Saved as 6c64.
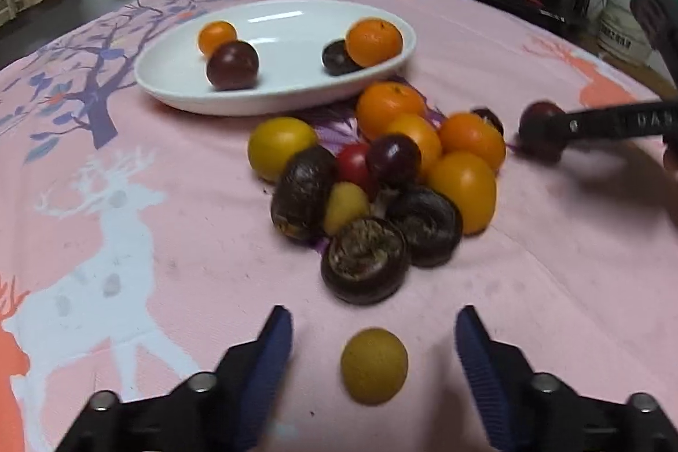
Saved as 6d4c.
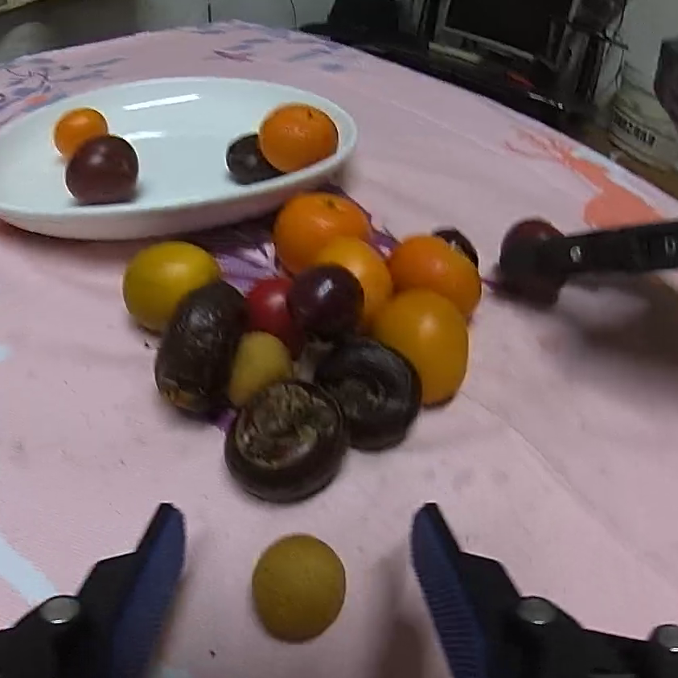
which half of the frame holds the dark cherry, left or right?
left
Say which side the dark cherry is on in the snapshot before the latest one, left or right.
left
